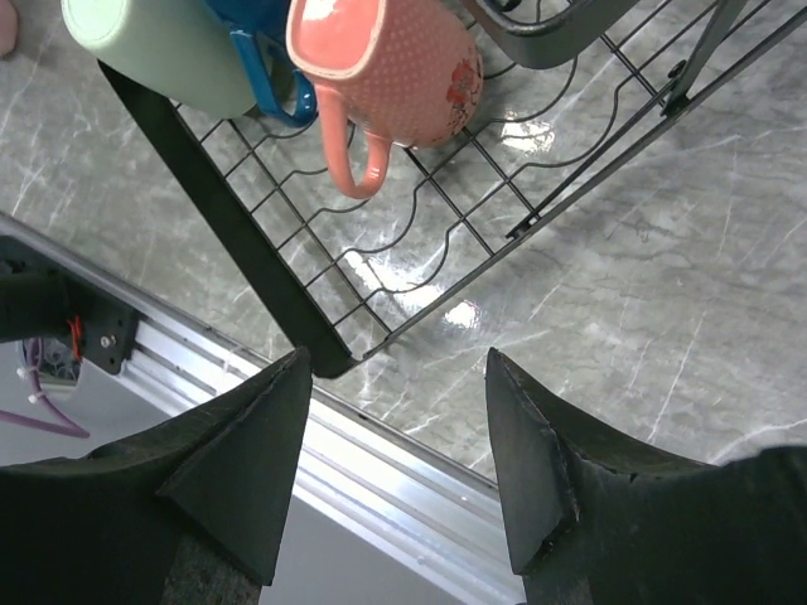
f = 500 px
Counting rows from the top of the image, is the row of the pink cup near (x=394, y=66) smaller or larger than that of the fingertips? The row number is smaller for the pink cup near (x=394, y=66).
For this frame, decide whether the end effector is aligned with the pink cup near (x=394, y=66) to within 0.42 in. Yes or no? no
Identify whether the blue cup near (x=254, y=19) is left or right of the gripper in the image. Aligning the TCP with the blue cup near (x=254, y=19) requires a shift to the left.
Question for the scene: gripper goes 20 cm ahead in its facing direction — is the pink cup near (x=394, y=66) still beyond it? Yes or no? no
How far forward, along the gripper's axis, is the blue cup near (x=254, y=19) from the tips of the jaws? The approach depth from the fingertips to the blue cup near (x=254, y=19) is about 189 mm.
